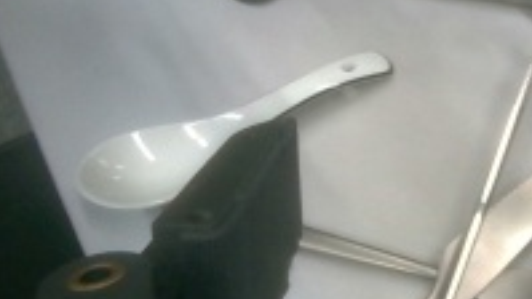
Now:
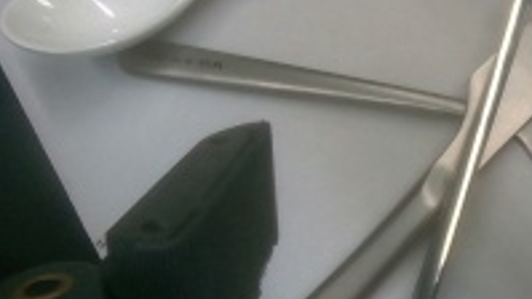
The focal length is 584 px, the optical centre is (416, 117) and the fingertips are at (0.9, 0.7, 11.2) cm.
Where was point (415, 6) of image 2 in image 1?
[404, 181]
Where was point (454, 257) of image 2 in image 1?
out of view
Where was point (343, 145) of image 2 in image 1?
[338, 296]
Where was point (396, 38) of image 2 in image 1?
[387, 208]
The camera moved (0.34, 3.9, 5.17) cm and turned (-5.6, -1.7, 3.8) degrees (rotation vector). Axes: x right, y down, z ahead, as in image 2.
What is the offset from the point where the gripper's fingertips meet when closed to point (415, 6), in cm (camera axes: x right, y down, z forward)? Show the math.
In image 1: (404, 181)
Lens distortion: small
Without the rotation = (404, 181) rotated by (5.6, 1.7, -3.8) degrees = (424, 124)
Parallax in y = 124 - 6 = 118 px
Pixels from centre = 124 - 117 = 7 px
Depth = (focal length × move down - pixels from centre × move ahead) / parallax = (584 × 3.9 - 7 × 5.17) / 118 = (2277.6 - 36.19) / 118 = 2241.41 / 118 = 19.0 cm
Right of the camera = (x - centre x) × depth / focal length = (415 - 416) × 19.0 / 584 = 0.0 cm
Down from the camera = (y - centre y) × depth / focal length = (6 - 117) × 19.0 / 584 = -3.6 cm
From the fingertips = (right, down, depth) - fingertips = (0.0, -3.6, 19.0) - (0.9, 0.7, 11.2) = (-0.9, -4.3, 7.8) cm
Between the fingers? no
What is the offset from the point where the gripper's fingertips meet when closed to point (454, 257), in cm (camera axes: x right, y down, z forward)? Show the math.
In image 1: out of view, so can't triangulate
Depth by eye ≈ 15.8 cm
Right of the camera = (x - centre x) × depth / focal length = (454 - 416) × 15.8 / 584 = 1.0 cm
Down from the camera = (y - centre y) × depth / focal length = (257 - 117) × 15.8 / 584 = 3.8 cm
From the fingertips = (right, down, depth) - fingertips = (1.0, 3.8, 15.8) - (0.9, 0.7, 11.2) = (0.1, 3.1, 4.6) cm
Between the fingers? no
